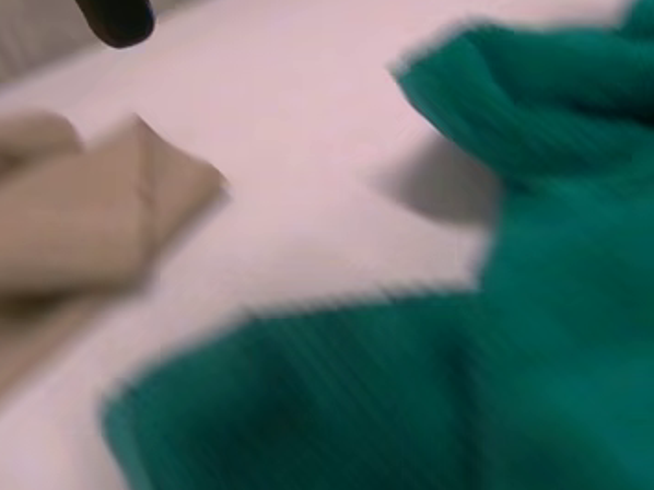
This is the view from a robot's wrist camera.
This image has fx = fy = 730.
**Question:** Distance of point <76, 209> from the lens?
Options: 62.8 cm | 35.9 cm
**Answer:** 35.9 cm

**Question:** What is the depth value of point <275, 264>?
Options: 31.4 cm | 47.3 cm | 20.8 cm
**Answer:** 31.4 cm

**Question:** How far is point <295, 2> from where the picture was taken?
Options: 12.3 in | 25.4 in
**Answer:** 25.4 in

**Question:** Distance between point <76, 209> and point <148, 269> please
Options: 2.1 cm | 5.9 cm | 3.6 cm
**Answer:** 5.9 cm

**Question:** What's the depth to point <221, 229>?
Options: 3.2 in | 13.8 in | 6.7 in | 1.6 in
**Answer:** 13.8 in

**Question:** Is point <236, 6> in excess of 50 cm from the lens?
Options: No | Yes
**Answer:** Yes

